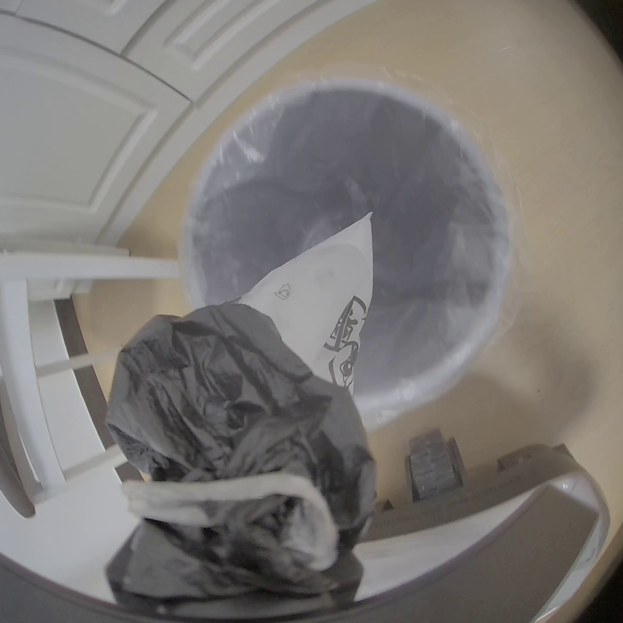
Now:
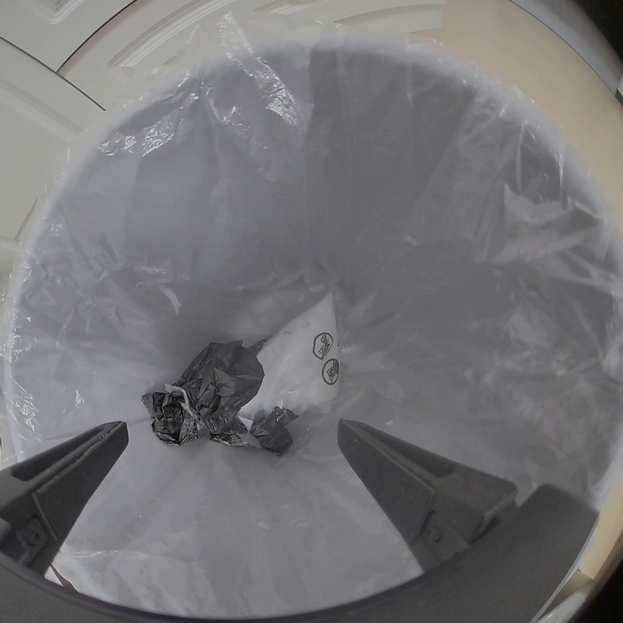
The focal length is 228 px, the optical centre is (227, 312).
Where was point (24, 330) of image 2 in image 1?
[198, 238]
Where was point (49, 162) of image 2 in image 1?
[118, 132]
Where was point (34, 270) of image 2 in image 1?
[207, 201]
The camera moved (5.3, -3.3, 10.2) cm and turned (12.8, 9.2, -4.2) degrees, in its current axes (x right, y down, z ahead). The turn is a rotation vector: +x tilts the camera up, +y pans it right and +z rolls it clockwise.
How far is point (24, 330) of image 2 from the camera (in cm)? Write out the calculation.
Same point in image 1: (198, 238)
Lens distortion: too large to triangulate
Depth by eye ≈ 9.4 cm
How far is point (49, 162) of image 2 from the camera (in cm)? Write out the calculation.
Same point in image 1: (118, 132)
Lens distortion: too large to triangulate
Depth by eye ≈ 28.2 cm
